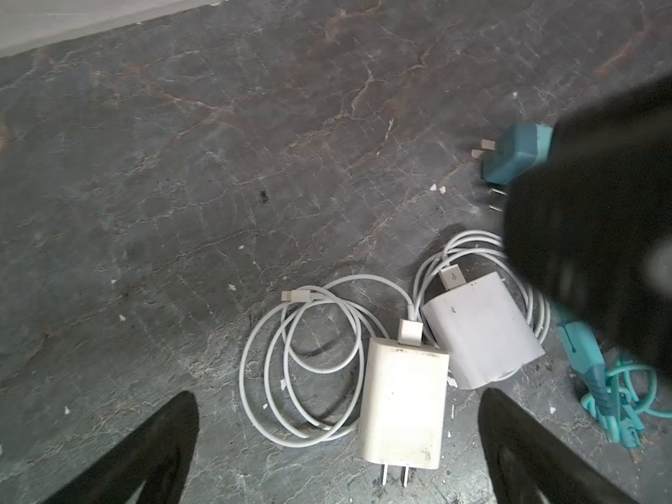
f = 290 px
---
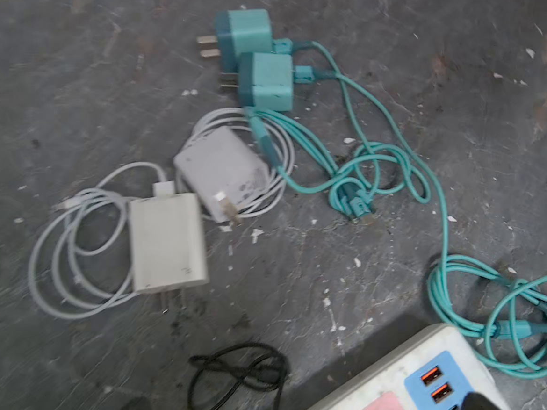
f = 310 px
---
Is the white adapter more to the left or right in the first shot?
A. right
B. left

A.

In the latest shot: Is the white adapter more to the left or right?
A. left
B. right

A.

